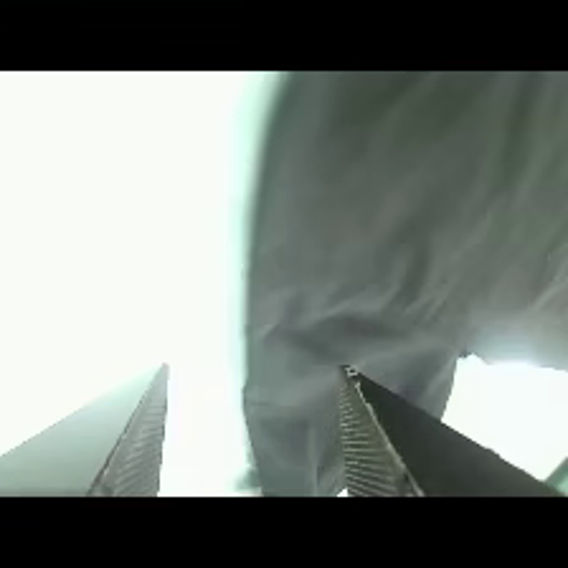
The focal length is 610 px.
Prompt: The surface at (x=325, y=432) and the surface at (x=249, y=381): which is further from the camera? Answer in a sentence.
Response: It's the surface at (x=325, y=432).

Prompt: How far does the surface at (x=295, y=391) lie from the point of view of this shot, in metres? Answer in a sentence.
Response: Its depth is about 0.316 m.

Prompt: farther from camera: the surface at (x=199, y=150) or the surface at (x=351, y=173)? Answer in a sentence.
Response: I think the surface at (x=351, y=173).

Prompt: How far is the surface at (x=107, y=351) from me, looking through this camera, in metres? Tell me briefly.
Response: 0.224 m or so.

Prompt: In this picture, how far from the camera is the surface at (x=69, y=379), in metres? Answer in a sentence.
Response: It's about 0.220 m away.

